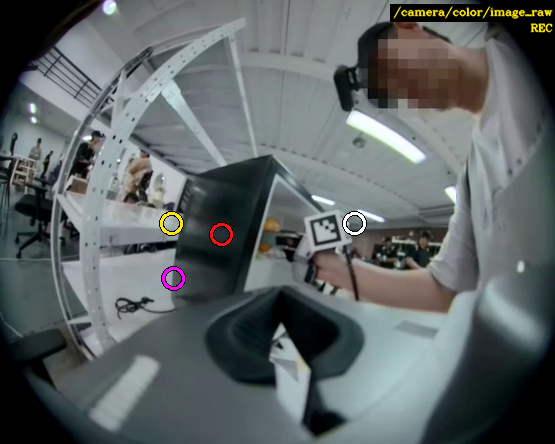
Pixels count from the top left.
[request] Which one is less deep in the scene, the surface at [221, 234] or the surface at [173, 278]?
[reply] The surface at [221, 234]
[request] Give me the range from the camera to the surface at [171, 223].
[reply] ~0.49 m
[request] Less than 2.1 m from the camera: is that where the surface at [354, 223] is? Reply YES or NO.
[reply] NO
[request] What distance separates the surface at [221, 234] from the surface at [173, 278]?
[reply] ~0.31 m
